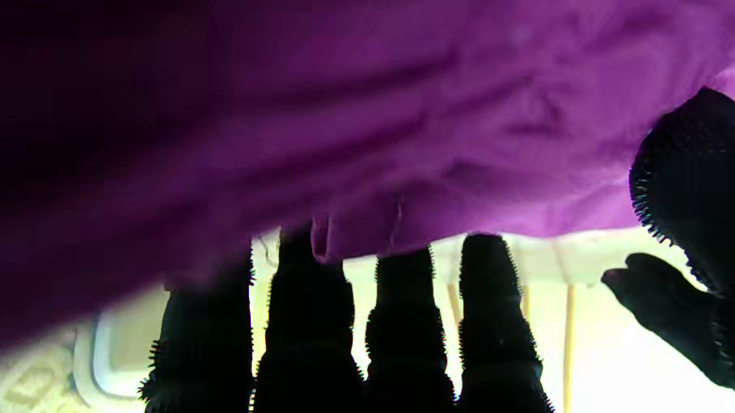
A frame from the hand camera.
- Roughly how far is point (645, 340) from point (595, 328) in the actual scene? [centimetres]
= 7.8
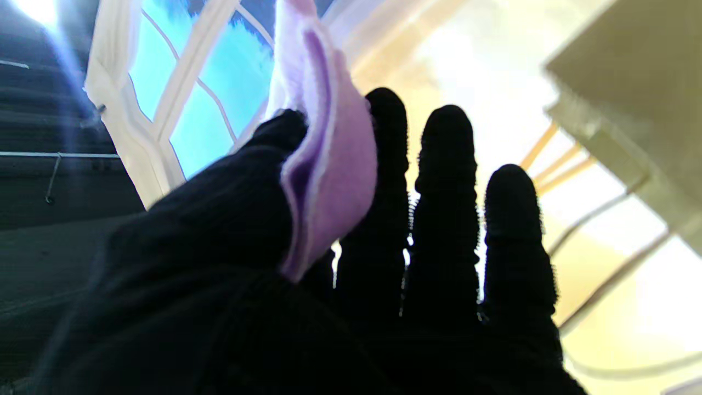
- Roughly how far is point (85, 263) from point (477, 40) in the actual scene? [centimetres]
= 232.8
